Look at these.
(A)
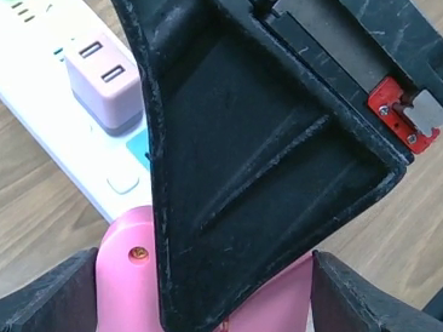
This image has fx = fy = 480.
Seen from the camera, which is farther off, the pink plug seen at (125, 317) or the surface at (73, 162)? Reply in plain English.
The surface at (73, 162) sits farther back.

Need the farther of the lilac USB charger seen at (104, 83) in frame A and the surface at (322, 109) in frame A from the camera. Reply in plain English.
The lilac USB charger seen at (104, 83) in frame A is further.

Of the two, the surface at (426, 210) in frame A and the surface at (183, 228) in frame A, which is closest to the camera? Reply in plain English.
The surface at (183, 228) in frame A, I think.

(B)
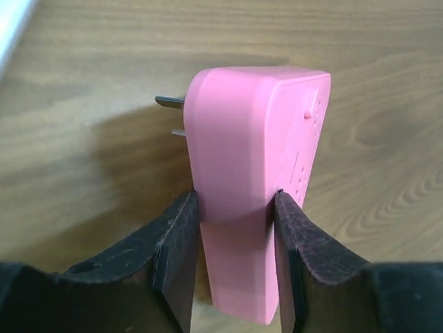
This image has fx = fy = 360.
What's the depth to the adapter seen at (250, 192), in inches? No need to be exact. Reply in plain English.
Roughly 5 inches.

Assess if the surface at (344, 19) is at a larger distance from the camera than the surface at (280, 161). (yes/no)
Yes.

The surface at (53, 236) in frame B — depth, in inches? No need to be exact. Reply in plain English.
Close to 6 inches.

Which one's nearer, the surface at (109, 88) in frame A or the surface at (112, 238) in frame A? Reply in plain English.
The surface at (112, 238) in frame A, it seems.

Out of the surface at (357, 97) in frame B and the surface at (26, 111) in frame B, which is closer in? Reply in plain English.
The surface at (26, 111) in frame B is nearer the lens.

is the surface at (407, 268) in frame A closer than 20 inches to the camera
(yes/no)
Yes.

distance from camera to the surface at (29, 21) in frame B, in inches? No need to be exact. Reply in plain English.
Looks like 6 inches.

